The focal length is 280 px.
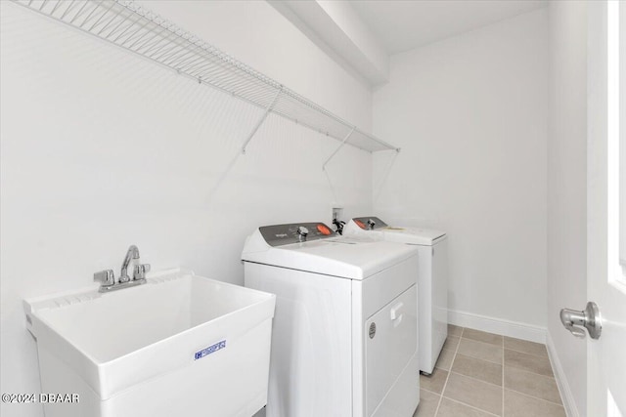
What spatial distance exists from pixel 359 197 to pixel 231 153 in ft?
5.51

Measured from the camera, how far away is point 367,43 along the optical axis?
2559 mm

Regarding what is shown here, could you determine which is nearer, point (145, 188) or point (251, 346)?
point (251, 346)

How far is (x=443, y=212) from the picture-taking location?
2.79 metres

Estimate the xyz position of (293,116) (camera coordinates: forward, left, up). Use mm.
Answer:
(1953, 135, 651)

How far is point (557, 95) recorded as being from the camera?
1928mm

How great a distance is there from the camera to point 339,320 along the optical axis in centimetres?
112

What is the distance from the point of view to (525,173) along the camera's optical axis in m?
2.44

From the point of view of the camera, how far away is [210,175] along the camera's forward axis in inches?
56.4

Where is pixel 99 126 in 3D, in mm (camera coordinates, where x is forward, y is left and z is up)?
(1034, 801, 308)

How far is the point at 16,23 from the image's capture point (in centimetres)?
85

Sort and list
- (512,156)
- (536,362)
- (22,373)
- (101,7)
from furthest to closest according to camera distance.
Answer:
1. (512,156)
2. (536,362)
3. (101,7)
4. (22,373)

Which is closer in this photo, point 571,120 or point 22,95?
point 22,95

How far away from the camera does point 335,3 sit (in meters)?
2.11

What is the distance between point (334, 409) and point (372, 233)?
1244 millimetres

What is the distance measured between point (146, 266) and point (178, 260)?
0.56ft

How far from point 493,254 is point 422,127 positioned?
143 centimetres

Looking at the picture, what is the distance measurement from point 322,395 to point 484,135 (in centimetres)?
260

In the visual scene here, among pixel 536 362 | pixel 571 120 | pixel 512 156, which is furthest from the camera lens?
pixel 512 156

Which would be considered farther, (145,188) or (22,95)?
(145,188)

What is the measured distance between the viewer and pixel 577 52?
4.58 feet

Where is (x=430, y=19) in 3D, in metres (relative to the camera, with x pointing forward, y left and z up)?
(2.48, -1.06, 1.70)

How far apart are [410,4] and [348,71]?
28.2 inches
